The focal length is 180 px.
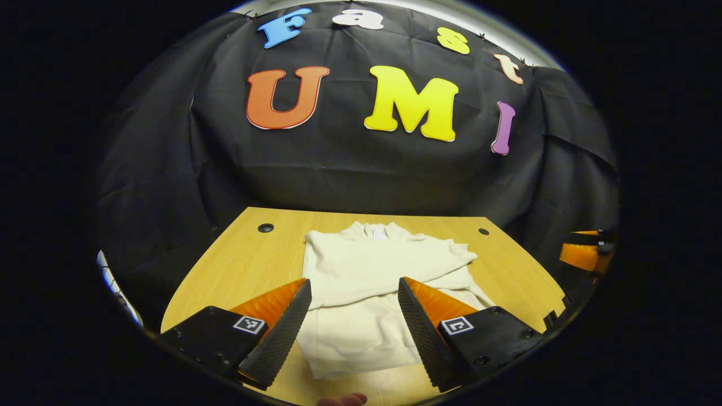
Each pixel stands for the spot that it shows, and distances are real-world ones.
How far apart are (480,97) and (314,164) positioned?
0.777m

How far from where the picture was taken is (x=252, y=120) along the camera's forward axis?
1.627 feet

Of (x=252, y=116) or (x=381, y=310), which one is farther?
(x=252, y=116)

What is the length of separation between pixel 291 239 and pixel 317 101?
51.3 cm

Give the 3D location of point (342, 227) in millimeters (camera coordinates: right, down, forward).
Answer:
(-58, 73, 577)

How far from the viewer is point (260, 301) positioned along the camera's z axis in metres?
0.091

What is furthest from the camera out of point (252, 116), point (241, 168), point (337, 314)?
point (241, 168)

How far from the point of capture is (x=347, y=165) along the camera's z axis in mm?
612

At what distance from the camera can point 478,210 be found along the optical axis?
0.759 meters

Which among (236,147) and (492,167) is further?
(492,167)

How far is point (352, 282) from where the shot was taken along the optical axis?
333mm

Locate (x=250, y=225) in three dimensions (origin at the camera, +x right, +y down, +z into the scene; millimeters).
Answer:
(-354, 67, 507)

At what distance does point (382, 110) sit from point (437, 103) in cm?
22.0

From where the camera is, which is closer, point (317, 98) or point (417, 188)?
point (317, 98)

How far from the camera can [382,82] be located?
478 mm

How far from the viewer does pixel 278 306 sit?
0.090 meters

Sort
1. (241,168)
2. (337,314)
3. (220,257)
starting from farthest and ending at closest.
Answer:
(241,168), (220,257), (337,314)

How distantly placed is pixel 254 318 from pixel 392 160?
0.632 meters

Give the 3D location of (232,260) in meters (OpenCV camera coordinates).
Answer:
(-0.319, 0.150, 0.353)

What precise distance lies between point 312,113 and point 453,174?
0.600 m

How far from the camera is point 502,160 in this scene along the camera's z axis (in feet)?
2.097

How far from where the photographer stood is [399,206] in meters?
0.704

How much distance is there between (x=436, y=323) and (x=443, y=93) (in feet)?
2.475
